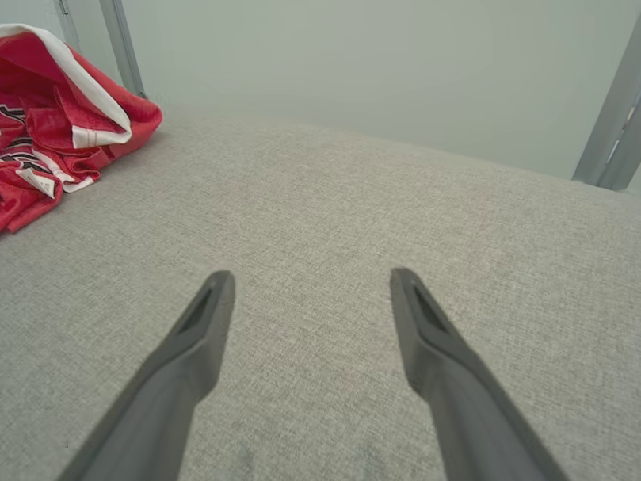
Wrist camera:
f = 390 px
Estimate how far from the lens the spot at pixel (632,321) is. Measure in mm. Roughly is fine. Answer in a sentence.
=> The estimated depth of the spot at pixel (632,321) from the camera is 202 mm.
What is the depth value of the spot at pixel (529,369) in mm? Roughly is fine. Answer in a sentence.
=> The spot at pixel (529,369) has a depth from the camera of 179 mm.
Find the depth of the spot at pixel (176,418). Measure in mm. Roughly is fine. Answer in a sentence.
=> The depth of the spot at pixel (176,418) is 68 mm.
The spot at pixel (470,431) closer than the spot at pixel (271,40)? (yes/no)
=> Yes.
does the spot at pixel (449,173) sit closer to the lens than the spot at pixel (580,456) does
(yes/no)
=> No.
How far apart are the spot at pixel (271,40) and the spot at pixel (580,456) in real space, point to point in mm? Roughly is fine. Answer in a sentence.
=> A straight line from the spot at pixel (271,40) to the spot at pixel (580,456) would be 761 mm long.
